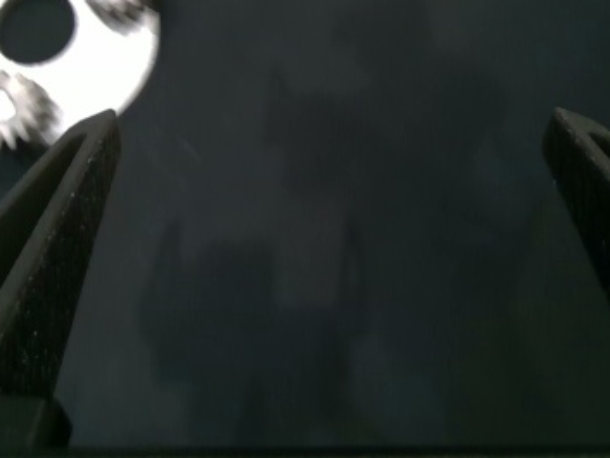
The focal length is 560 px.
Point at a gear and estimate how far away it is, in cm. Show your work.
Location: (9, 118)
Edge pixels: (4, 145), (18, 74)
Size in pixels = √((18 - 4)² + (145 - 74)²) = 72 px
True size ≈ 3.8 cm
Depth = focal length · true size / size in pixels = 560 · 3.8 / 72 = 29.6 cm
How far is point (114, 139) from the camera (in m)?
0.122
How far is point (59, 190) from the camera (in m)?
0.098
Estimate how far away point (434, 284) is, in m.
0.333
